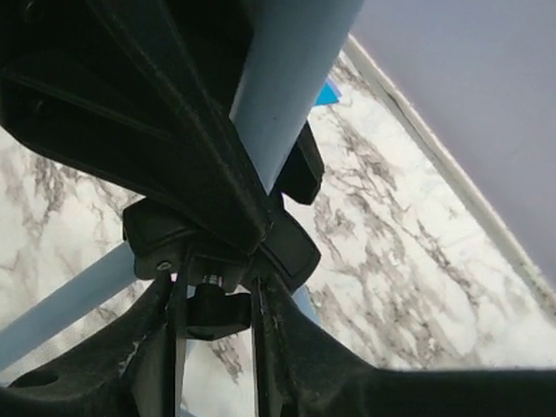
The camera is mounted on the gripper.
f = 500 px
whether point column 233, row 358 is farther from the viewer than point column 382, row 24
Nope
Figure out whether point column 74, row 189 or point column 453, row 193 is nearer the camera.
point column 74, row 189
Point column 417, row 191 is less than 0.8 m from camera, true?
Yep
What's the distance from my viewpoint to point column 395, row 232, in m? Digits only.
0.514
From where this photo was taken, how far away is point column 132, row 346, in m? Digits only.
0.088
